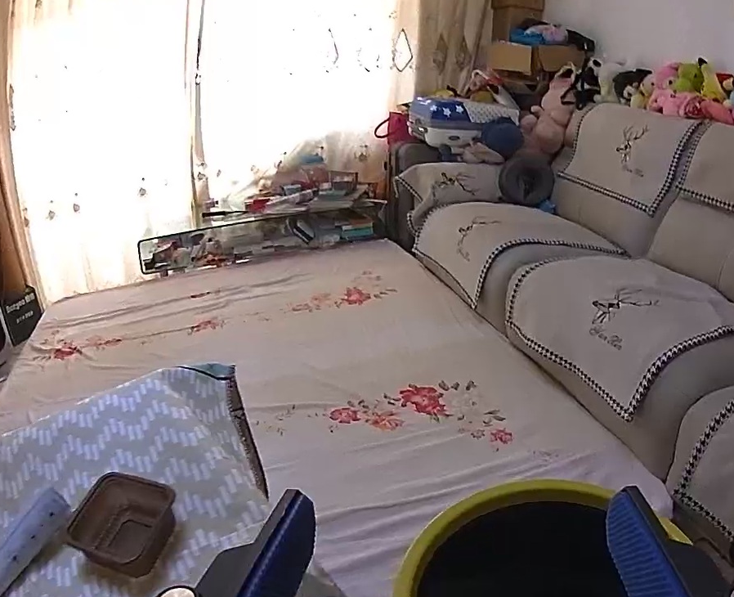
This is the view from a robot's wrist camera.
camera-nearest of the spot at (457, 116) and the spot at (681, 410)	spot at (681, 410)
the spot at (266, 33) depth (from camera) (meters)	2.37
the spot at (562, 186) depth value (meters)	2.04
which farther the spot at (718, 329) or the spot at (435, 278)	spot at (435, 278)
camera-to-spot at (727, 56) distance (meters)	1.41
the spot at (266, 33) distance from the spot at (435, 278) (meters)	1.60
